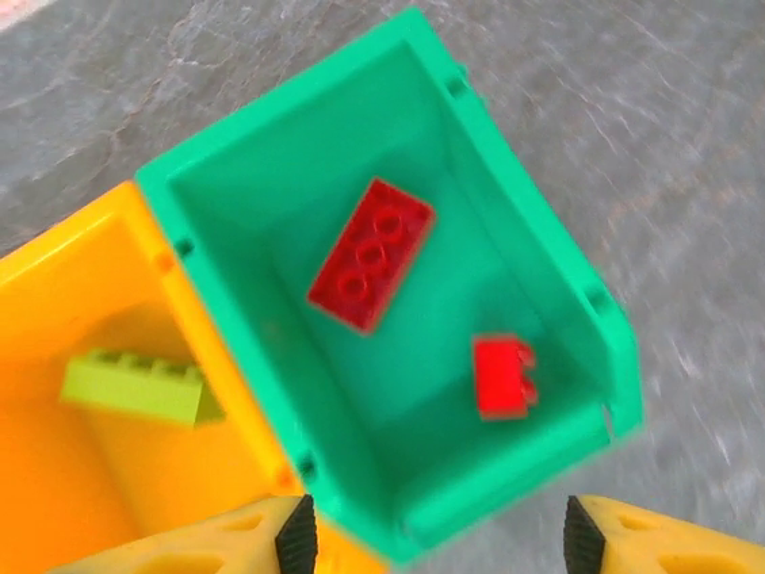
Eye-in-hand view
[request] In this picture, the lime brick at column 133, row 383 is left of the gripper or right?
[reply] Left, judging by the image.
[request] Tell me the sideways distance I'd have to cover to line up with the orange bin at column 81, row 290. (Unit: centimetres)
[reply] Estimate: 15.0 centimetres to the left.
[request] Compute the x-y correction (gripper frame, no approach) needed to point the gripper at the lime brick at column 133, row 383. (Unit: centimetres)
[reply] Shift 13.4 centimetres to the left and 5.3 centimetres down.
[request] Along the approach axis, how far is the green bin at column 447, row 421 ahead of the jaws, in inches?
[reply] 5.4 inches along the approach axis.
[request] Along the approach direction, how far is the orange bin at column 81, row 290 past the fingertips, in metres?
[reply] Approx. 0.135 metres.
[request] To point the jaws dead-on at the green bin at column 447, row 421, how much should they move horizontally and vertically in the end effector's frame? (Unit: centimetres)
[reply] The alignment correction needed for the green bin at column 447, row 421 in the tool frame is 0.4 centimetres to the right and 8.1 centimetres down.
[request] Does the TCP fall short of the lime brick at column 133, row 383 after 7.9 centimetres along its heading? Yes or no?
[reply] Yes
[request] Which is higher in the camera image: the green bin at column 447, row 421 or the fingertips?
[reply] The green bin at column 447, row 421 is higher in the camera image.
